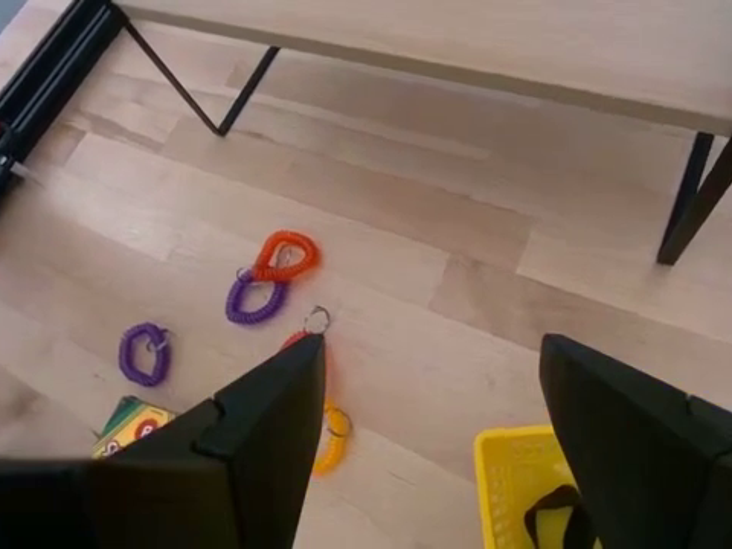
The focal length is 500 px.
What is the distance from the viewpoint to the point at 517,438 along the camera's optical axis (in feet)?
0.857

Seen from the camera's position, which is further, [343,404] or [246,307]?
[246,307]

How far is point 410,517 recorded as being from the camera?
31.6cm

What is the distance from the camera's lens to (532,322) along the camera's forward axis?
338 mm

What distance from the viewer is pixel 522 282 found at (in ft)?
1.150

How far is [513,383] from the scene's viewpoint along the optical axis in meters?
0.328

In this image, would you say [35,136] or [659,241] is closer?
[659,241]

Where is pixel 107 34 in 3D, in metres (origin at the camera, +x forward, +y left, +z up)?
(0.592, 0.302, 0.281)

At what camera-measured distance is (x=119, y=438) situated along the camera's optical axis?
0.369 metres

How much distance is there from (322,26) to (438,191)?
15.8 cm

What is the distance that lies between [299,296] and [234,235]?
9.1 centimetres

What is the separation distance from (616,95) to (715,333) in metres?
0.184

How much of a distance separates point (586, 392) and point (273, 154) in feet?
1.366

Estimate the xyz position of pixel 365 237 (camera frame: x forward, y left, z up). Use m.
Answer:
(0.400, 0.000, 0.030)

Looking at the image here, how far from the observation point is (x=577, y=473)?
0.089 meters

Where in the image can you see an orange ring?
[270, 275]

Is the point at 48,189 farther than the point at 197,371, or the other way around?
the point at 48,189

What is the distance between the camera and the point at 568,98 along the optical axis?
0.759 feet
